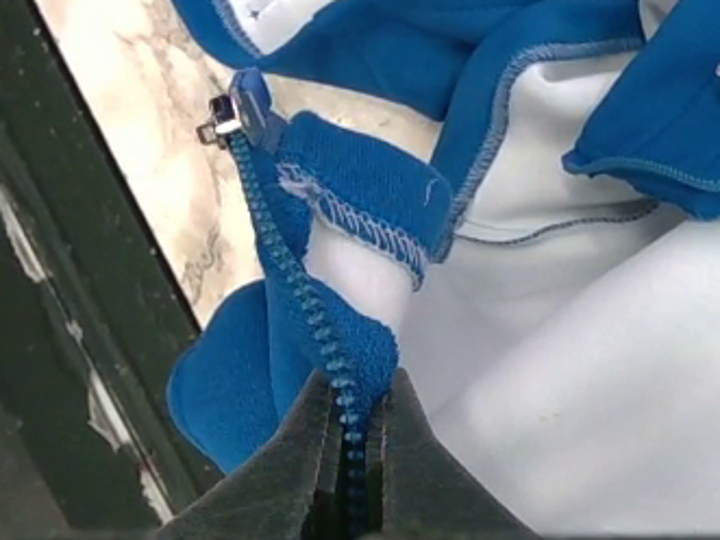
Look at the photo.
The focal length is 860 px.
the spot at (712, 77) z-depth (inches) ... 10.6
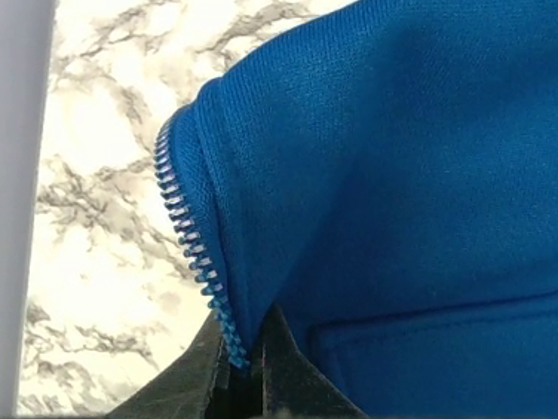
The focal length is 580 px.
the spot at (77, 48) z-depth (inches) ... 22.8
